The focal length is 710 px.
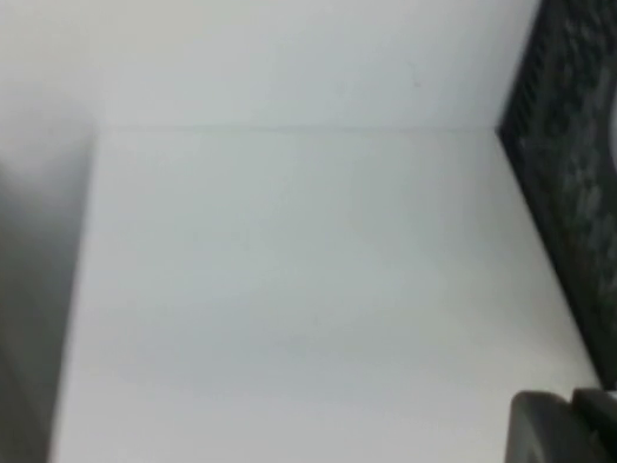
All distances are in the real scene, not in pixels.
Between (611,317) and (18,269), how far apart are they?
1.774ft

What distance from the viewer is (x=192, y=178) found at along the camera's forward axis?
596 mm

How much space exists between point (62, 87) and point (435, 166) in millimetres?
317

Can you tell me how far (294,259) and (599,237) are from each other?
0.701 feet

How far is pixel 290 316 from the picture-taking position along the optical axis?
1.669 ft

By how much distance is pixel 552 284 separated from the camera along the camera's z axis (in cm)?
54.7

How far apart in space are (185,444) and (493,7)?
389mm

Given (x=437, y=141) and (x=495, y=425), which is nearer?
(x=495, y=425)

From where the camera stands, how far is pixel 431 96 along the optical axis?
1.999 feet

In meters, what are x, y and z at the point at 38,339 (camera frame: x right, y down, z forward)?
(-0.302, 0.121, 0.785)

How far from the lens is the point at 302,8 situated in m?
0.540

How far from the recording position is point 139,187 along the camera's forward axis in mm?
585

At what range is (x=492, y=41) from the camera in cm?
57.6

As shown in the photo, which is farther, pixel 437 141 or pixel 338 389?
pixel 437 141

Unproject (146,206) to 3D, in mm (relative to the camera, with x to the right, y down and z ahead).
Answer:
(-131, -20, 571)

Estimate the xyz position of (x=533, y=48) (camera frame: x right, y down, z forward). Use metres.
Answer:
(0.177, -0.144, 0.579)

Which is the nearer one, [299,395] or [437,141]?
[299,395]

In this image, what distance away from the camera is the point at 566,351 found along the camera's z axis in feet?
1.657

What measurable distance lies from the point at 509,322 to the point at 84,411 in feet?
0.988

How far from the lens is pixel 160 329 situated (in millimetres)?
493

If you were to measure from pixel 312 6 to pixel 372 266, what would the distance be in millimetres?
200
